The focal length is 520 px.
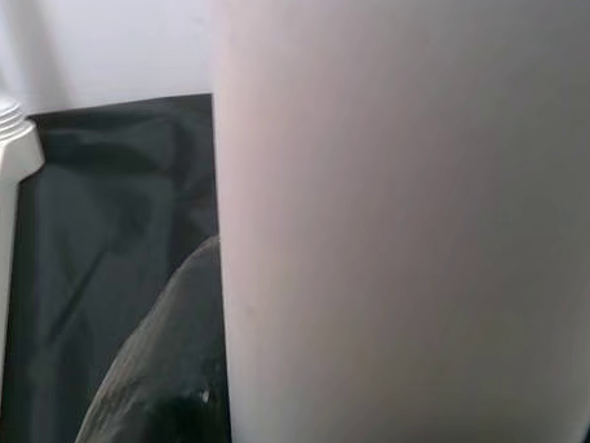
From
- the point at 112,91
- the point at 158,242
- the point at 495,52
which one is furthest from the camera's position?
the point at 112,91

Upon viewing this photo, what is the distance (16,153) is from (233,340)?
1.297ft

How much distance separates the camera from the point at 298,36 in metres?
0.05

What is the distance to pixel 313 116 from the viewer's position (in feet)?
0.16

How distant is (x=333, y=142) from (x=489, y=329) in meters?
0.03

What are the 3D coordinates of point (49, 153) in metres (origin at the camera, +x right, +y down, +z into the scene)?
(-0.193, -0.054, 0.416)

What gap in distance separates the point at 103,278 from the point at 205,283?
243 millimetres

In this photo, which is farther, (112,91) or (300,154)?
(112,91)

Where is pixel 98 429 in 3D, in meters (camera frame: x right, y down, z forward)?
(-0.021, 0.022, 0.058)

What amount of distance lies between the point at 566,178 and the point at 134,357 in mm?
51

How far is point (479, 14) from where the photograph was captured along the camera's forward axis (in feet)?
0.14

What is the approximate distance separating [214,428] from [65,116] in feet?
1.51

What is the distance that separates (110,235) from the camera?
1.072ft

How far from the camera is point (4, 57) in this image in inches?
17.20

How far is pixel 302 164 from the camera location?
50 mm

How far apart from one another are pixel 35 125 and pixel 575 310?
0.47 metres

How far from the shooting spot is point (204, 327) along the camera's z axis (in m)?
0.06

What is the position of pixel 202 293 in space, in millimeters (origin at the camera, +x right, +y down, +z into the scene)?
(-12, 9, 68)

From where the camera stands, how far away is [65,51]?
44.1 cm

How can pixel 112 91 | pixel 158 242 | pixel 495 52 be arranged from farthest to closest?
pixel 112 91 > pixel 158 242 > pixel 495 52

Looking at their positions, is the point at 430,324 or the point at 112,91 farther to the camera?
the point at 112,91

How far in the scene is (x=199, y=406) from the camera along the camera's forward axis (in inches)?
2.29

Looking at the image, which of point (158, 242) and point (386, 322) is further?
point (158, 242)
